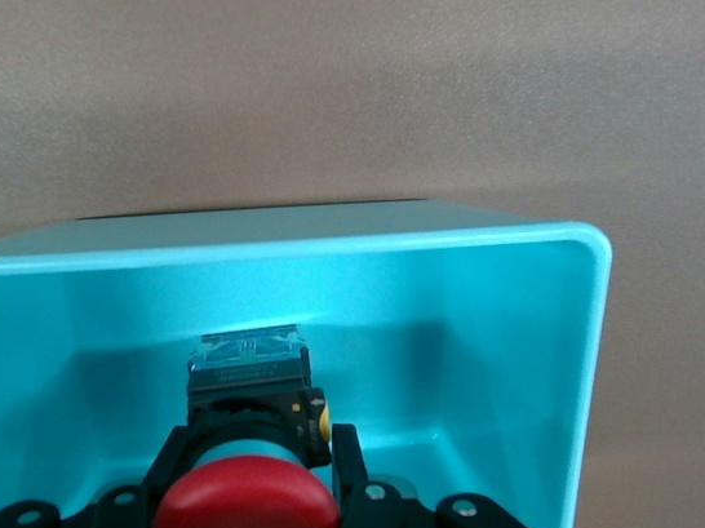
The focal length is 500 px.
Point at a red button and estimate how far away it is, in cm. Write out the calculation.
Position in the image: (242, 510)
Edge pixels: (158, 511), (337, 511)
Apparent size = 337 - 158 = 179 px
Actual size ≈ 3.6 cm
Distance = focal length · actual size / apparent size = 500 · 3.6 / 179 = 10.1 cm
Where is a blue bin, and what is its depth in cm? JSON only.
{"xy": [38, 347], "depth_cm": 14.9}
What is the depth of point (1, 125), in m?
0.150
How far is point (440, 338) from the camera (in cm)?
17.6
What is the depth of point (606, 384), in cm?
18.7
